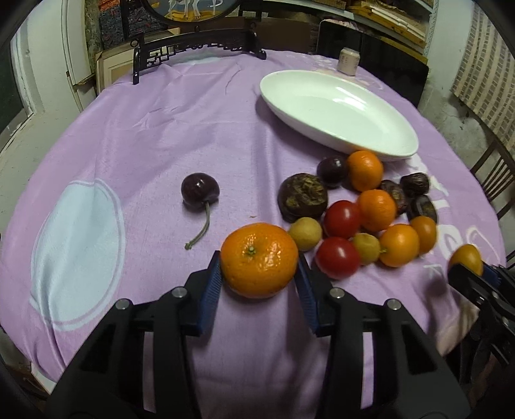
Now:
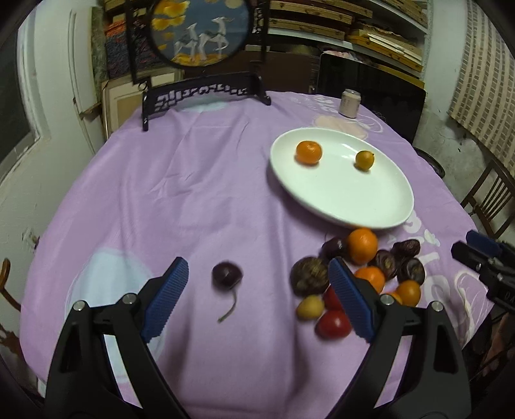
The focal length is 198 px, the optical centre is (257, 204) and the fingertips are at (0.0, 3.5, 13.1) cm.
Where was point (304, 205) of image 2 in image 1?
[297, 126]
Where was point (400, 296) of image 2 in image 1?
[416, 231]
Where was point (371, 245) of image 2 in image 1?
[376, 168]
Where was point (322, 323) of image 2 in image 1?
[321, 253]
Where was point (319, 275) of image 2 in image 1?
[314, 190]
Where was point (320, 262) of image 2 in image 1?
[315, 179]
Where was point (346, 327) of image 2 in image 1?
[354, 260]
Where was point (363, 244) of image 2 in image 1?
[366, 164]
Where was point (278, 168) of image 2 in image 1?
[268, 94]
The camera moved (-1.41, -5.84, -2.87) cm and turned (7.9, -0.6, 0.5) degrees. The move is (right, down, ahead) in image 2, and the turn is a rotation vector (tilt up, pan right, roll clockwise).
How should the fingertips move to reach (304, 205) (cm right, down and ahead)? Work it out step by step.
In image 1: (297, 126)
Lens distortion: too large to triangulate
Estimated depth ≈ 23.2 cm
Right of the camera ≈ 5.7 cm
Down from the camera ≈ 0.1 cm
Offset = (right, down, depth) - fingertips = (5.7, 0.1, 23.2) - (0.0, 3.5, 13.1) = (5.7, -3.4, 10.1) cm
Is that point where the fingertips would close? no
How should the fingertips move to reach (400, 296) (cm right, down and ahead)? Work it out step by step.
In image 1: (416, 231)
Lens distortion: too large to triangulate
Estimated depth ≈ 15.5 cm
Right of the camera ≈ 15.5 cm
Down from the camera ≈ 9.9 cm
Offset = (right, down, depth) - fingertips = (15.5, 9.9, 15.5) - (0.0, 3.5, 13.1) = (15.5, 6.4, 2.4) cm
Is that point where the fingertips would close? no
